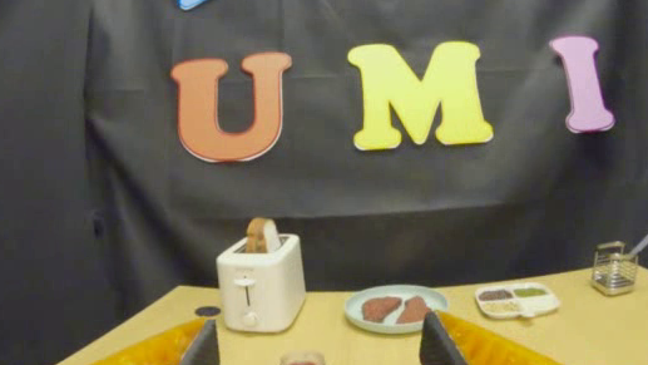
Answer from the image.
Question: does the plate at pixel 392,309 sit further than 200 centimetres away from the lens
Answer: no

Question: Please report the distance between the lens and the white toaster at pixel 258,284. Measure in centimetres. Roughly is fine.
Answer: About 64 centimetres from the camera.

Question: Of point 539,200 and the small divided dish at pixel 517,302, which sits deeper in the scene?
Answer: Point 539,200 sits farther back.

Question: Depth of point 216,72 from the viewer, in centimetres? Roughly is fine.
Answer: Estimated at 95 centimetres.

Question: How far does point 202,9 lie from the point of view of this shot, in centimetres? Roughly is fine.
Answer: It's roughly 96 centimetres from the lens.

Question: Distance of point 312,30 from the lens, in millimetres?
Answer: Close to 937 millimetres.

